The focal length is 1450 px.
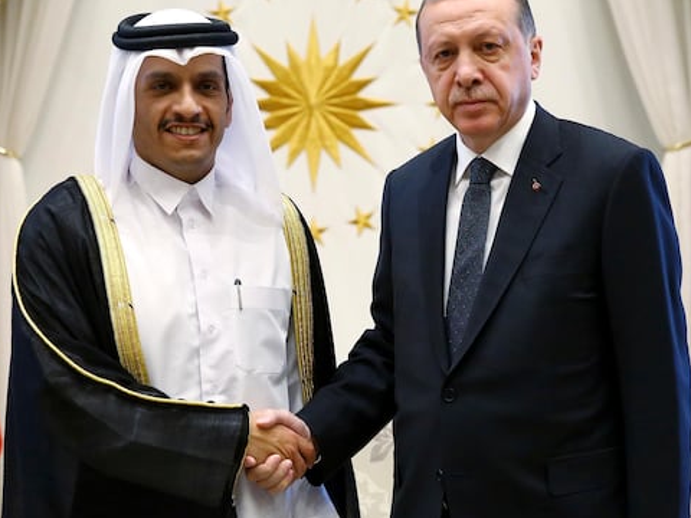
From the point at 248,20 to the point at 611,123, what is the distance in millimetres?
1288

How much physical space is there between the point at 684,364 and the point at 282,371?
775mm

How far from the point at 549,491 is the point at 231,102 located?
101 cm

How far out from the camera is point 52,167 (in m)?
4.99

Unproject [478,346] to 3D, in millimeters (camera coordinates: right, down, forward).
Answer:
(227, 149, 2470)

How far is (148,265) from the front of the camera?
8.99 feet

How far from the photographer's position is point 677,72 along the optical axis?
4.84 meters

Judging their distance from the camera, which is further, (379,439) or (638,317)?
(379,439)

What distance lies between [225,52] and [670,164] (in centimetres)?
244

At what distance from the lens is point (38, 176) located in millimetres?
4987

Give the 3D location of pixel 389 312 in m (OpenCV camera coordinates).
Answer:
(0.08, 0.10, 2.80)

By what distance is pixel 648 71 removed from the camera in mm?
4842

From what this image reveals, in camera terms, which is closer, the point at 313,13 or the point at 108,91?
the point at 108,91

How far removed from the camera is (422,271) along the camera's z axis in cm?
257

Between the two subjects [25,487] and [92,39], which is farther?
[92,39]

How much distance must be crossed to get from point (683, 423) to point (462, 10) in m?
0.81

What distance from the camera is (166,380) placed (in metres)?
2.70

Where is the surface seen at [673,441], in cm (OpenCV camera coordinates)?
(54, 30, 241)

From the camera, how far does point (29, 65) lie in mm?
4887

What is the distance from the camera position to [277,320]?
279cm

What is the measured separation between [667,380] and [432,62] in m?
0.70
